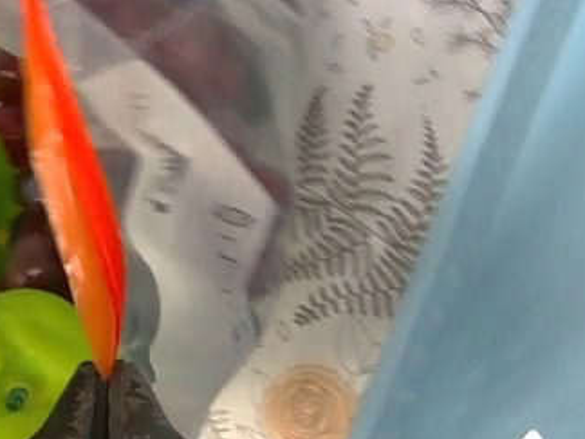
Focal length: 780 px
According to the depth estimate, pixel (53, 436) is 4 in from the camera.
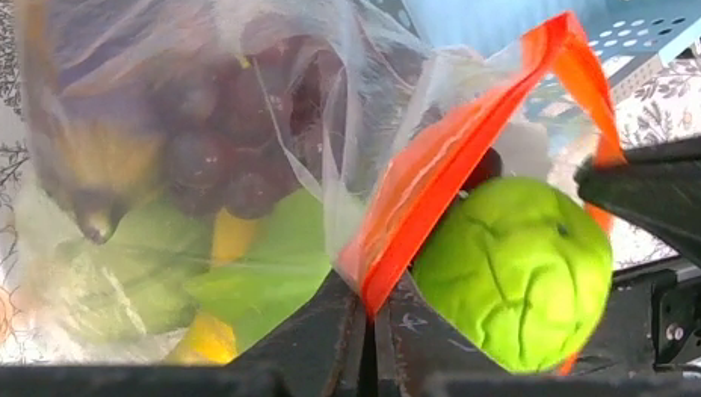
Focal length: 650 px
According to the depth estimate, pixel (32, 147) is 12 in from the camera.
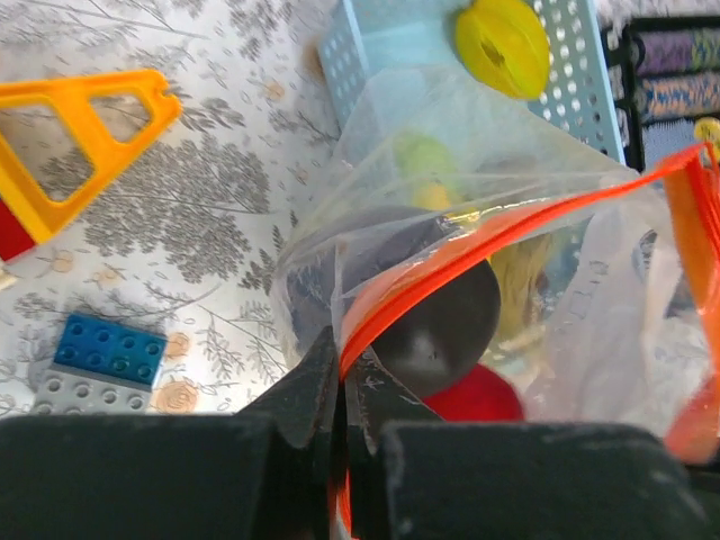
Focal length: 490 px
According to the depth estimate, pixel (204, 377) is 14 in from the camera.
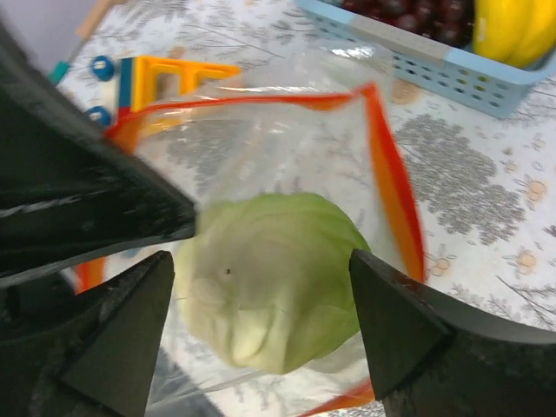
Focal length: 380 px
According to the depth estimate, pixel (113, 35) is 20 in from the camera.
